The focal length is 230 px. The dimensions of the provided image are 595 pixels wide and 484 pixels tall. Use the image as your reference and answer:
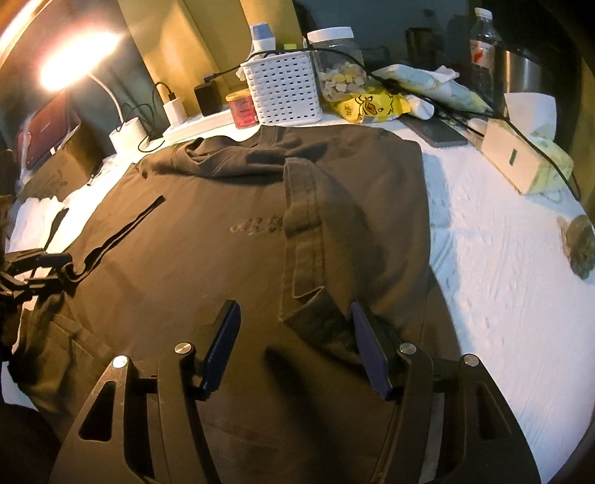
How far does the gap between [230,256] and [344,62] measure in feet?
0.92

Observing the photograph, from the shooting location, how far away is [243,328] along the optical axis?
0.427 ft

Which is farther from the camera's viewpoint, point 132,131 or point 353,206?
point 132,131

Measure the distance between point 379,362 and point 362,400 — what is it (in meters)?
0.04

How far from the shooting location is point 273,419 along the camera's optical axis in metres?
0.09

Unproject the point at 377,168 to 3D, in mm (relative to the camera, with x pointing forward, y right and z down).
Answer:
(186, 72, -65)

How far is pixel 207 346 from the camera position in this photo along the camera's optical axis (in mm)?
74

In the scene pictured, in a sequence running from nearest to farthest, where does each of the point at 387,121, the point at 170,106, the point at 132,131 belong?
the point at 387,121 < the point at 170,106 < the point at 132,131

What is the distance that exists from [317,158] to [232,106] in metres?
0.21

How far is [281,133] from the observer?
270mm

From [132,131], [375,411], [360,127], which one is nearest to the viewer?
[375,411]

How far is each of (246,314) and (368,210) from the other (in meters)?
0.11

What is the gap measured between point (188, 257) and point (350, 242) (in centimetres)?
12.8

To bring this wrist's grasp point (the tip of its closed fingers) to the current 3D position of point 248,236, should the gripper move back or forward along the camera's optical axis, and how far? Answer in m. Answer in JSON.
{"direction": "forward", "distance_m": 0.047}

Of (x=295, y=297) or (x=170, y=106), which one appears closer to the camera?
(x=295, y=297)

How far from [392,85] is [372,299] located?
28.7 cm

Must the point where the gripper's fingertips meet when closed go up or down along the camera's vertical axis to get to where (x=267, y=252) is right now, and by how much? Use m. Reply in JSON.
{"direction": "up", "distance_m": 0.030}

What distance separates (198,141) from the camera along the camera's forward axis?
1.001 ft

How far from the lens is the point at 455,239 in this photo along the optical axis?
14.0 cm

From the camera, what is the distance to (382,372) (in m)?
0.06

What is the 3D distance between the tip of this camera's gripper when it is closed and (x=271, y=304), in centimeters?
1.8

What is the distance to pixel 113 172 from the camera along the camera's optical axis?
376 mm

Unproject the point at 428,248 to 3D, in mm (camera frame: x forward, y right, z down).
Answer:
(129, 84, 4)

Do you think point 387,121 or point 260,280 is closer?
point 260,280

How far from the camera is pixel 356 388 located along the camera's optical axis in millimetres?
96

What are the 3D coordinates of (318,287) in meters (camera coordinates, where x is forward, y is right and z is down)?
(0.131, 0.013, 0.026)

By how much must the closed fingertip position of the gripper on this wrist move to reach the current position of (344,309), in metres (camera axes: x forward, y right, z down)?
(-0.010, 0.026, -0.001)
